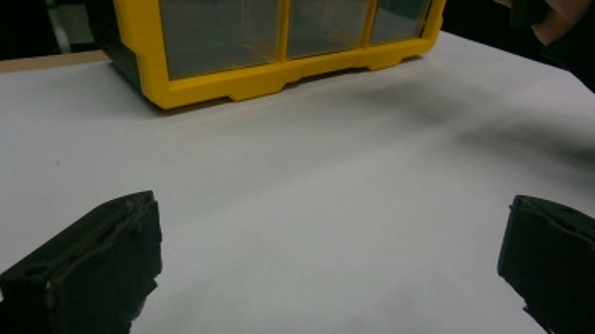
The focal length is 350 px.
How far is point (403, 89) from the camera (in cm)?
39.1
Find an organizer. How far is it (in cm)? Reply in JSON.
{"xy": [221, 79], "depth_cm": 30.3}
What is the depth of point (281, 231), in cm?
20.4
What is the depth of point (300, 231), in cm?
20.6
